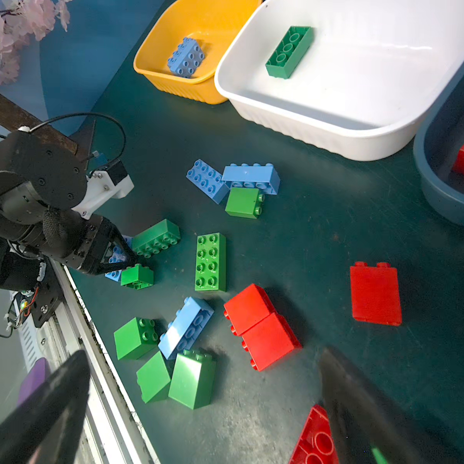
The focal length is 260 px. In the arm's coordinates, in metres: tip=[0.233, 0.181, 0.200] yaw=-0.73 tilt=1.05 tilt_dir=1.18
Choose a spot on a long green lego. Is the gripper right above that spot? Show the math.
Long green lego: pixel (210, 279)
Where the gripper would land: (299, 359)
Gap right in the picture ≈ -0.080 m
Gap up in the picture ≈ 0.077 m
Picture right, in the arm's axes = (cos(yaw), sin(yaw)) = (cos(-0.73), sin(-0.73)) = (0.745, -0.667)
Picture up, in the arm's axes = (-sin(yaw), cos(yaw)) = (0.667, 0.745)
Move = gap right × picture right + gap up × picture up = -0.080 × (0.745, -0.667) + 0.077 × (0.667, 0.745) = (-0.008, 0.111) m
Target = tip + move = (0.233, 0.181) + (-0.008, 0.111) = (0.225, 0.292) m
Distance to move = √((-0.008)² + 0.111²) = 0.111 m
Lined up (within 0.02 m)? 0.111 ≥ 0.02, so no
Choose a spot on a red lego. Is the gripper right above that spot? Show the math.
Red lego: pixel (375, 292)
Where the gripper would land: (299, 359)
Gap right in the picture ≈ 0.071 m
Gap up in the picture ≈ 0.044 m
Picture right, in the arm's axes = (cos(yaw), sin(yaw)) = (cos(-0.73), sin(-0.73)) = (0.745, -0.667)
Picture up, in the arm's axes = (-sin(yaw), cos(yaw)) = (0.667, 0.745)
Move = gap right × picture right + gap up × picture up = 0.071 × (0.745, -0.667) + 0.044 × (0.667, 0.745) = (0.082, -0.015) m
Target = tip + move = (0.233, 0.181) + (0.082, -0.015) = (0.315, 0.166) m
Distance to move = √(0.082² + (-0.015)²) = 0.083 m
Lined up (within 0.02 m)? 0.083 ≥ 0.02, so no
